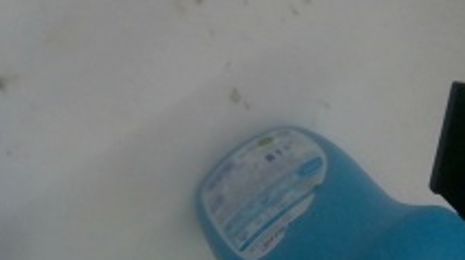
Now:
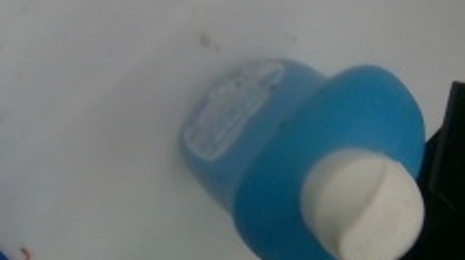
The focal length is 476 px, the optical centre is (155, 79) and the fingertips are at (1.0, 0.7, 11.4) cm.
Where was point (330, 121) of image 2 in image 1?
out of view
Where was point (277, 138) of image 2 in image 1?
out of view
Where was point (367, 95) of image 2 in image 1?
[440, 252]
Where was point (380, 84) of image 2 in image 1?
[452, 239]
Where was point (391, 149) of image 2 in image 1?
out of view
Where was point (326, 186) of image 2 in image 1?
out of view
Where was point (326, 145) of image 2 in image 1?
out of view
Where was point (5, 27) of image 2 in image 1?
[26, 56]
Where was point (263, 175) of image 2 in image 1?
out of view
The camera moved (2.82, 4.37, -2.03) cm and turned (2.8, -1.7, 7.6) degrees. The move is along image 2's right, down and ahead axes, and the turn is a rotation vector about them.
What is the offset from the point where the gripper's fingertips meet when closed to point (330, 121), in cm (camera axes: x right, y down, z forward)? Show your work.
Match in image 1: out of view, so can't triangulate
Estimated depth ~ 15.6 cm
Right of the camera = (x - centre x) * depth / focal length = (330 - 155) * 15.6 / 476 = 5.7 cm
Down from the camera = (y - centre y) * depth / focal length = (121 - 79) * 15.6 / 476 = 1.4 cm
Offset = (right, down, depth) - fingertips = (5.7, 1.4, 15.6) - (1.0, 0.7, 11.4) = (4.7, 0.7, 4.2) cm
Is that point where the fingertips would close? no
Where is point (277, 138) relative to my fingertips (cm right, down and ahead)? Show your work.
Match in image 1: out of view, so can't triangulate
Estimated depth ~ 16.3 cm
Right of the camera = (x - centre x) * depth / focal length = (277 - 155) * 16.3 / 476 = 4.2 cm
Down from the camera = (y - centre y) * depth / focal length = (138 - 79) * 16.3 / 476 = 2.0 cm
Offset = (right, down, depth) - fingertips = (4.2, 2.0, 16.3) - (1.0, 0.7, 11.4) = (3.2, 1.3, 4.9) cm
Is that point where the fingertips would close? no
